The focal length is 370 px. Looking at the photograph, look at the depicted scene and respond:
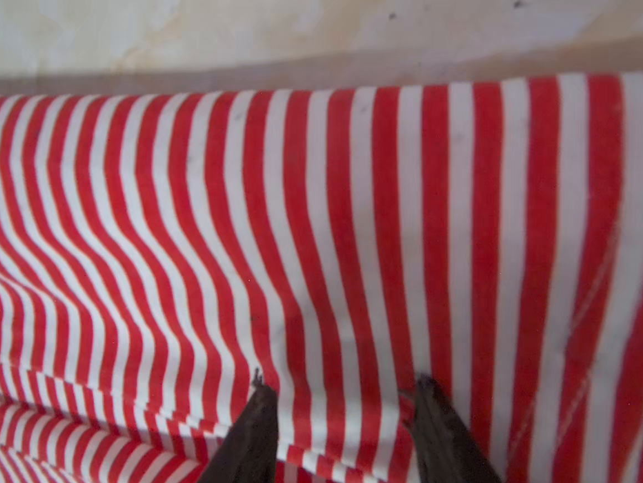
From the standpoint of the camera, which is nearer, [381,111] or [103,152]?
[381,111]

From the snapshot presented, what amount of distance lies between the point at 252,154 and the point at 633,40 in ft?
0.26

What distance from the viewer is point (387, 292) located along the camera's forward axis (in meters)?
0.09

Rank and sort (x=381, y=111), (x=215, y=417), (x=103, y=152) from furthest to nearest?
(x=215, y=417)
(x=103, y=152)
(x=381, y=111)

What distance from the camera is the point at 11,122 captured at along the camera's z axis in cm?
10.7

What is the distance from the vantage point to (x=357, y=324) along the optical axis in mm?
94

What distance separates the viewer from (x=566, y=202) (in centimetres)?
6.8

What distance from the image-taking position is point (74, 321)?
0.13 metres

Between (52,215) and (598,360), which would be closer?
(598,360)

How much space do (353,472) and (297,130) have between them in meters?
0.08

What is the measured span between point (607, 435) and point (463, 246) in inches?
1.93

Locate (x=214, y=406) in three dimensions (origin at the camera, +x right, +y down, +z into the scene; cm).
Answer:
(-3.1, 4.4, 11.9)

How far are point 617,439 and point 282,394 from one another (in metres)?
0.08

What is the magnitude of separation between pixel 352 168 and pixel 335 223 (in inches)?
0.50

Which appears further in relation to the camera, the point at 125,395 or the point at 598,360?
the point at 125,395

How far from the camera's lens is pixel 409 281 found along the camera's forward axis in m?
0.09

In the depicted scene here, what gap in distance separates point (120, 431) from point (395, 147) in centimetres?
13.0

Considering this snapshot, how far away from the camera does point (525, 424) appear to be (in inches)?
3.45

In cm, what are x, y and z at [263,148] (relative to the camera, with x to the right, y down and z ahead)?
(-1.3, -2.0, 8.4)

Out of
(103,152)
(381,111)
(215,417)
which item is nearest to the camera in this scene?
(381,111)

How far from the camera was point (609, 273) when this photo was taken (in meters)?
0.07

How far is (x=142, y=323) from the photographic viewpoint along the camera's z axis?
0.394 feet

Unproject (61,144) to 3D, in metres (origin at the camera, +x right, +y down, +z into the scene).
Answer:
(-0.069, -0.025, 0.102)
